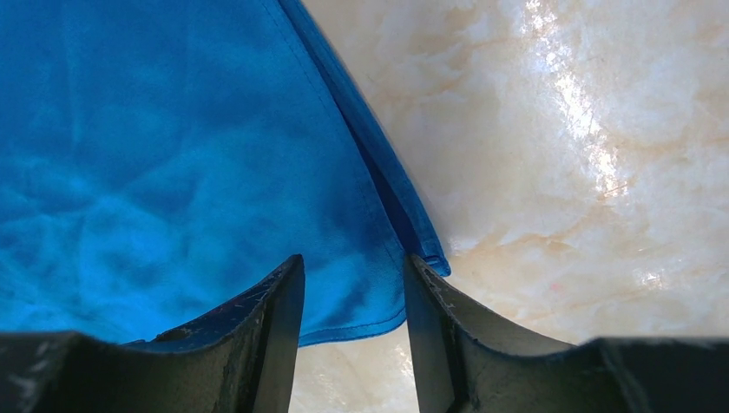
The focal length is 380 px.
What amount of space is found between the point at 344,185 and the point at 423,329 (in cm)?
7.3

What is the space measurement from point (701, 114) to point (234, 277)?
0.665 feet

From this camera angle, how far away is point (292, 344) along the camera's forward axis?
4.56 inches

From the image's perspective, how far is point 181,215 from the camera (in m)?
0.186

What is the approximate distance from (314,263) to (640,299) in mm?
138

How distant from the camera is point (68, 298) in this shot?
0.240 m

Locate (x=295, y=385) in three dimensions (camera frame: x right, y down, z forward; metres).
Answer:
(-0.042, 0.109, 0.226)

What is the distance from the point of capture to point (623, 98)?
0.120 meters

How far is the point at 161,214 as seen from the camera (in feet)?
0.621

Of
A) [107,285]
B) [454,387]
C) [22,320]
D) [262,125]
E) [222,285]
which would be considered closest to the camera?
[454,387]

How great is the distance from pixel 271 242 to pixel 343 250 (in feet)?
0.121

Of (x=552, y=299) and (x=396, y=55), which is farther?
(x=552, y=299)

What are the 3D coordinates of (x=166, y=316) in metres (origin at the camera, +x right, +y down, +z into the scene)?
(-0.119, 0.066, 0.223)

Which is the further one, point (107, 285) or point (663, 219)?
point (107, 285)

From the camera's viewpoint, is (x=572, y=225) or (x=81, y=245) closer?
(x=572, y=225)

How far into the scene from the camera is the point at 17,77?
6.80 inches

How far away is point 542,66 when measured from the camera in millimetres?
122

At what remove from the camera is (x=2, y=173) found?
0.202 metres

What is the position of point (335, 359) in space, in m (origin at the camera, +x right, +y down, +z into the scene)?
(-0.016, 0.085, 0.207)

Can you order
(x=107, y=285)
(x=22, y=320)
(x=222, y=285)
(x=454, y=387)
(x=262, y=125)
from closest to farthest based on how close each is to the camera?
1. (x=454, y=387)
2. (x=262, y=125)
3. (x=222, y=285)
4. (x=107, y=285)
5. (x=22, y=320)

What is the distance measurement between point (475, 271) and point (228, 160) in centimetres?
11.8

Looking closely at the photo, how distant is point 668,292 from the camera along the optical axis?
14.5cm

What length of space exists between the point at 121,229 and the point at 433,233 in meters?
0.167
